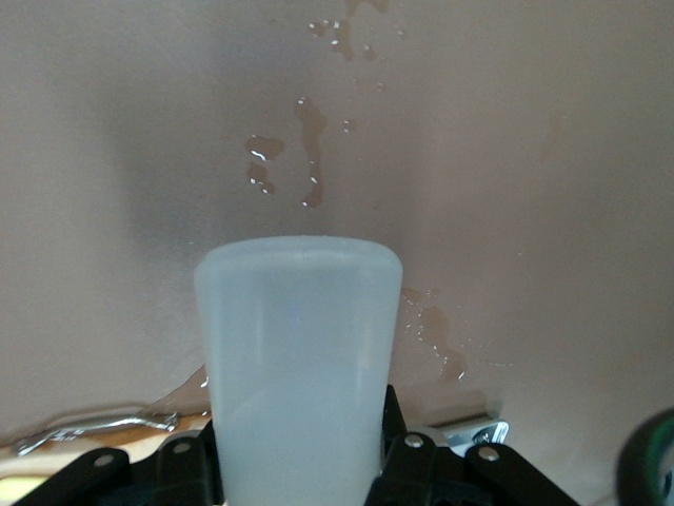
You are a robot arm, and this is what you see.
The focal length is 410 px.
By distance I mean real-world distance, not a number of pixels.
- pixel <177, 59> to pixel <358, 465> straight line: 21.8 cm.
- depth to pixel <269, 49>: 22.9 cm.
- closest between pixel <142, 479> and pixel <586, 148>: Pixel <142, 479>.
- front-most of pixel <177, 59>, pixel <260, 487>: Pixel <260, 487>.
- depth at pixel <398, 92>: 26.3 cm.
